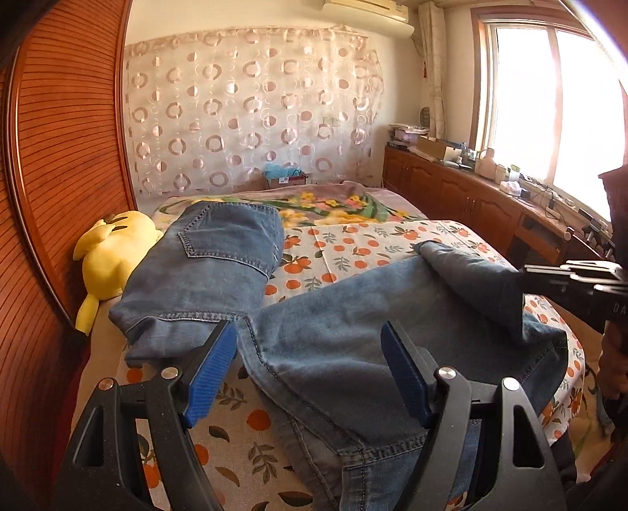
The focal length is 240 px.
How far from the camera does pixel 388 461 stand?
0.122 m

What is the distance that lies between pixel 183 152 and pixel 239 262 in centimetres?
185.2

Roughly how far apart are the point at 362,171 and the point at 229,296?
7.112ft

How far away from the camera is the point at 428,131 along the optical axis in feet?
5.777

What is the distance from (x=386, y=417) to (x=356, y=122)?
2.202 metres

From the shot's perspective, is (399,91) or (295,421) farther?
(399,91)

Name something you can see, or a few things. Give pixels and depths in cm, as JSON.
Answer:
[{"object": "yellow plush", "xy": [114, 251], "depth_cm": 48.8}]

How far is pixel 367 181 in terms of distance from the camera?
216.9cm

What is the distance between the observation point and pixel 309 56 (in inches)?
55.75

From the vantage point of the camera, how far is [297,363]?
0.566 ft

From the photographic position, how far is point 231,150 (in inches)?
67.84

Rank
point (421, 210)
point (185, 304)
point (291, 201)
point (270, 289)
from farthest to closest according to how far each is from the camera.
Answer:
point (421, 210)
point (291, 201)
point (270, 289)
point (185, 304)

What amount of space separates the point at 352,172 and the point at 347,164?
9.7 centimetres

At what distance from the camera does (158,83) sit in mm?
1189

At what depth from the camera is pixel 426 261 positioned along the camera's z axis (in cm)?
28.3

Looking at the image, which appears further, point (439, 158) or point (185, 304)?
point (439, 158)

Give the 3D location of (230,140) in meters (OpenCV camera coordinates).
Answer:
(-0.611, -0.986, 1.677)

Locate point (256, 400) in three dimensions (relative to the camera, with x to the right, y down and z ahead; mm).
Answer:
(-46, 119, 188)
